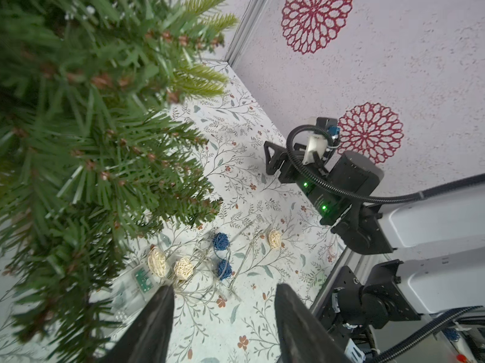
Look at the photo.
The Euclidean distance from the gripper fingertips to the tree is 9.0 cm.
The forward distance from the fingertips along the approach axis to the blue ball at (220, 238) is 22.0 cm.
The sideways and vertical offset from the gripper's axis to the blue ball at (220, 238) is 1.6 cm left and 16.6 cm down.
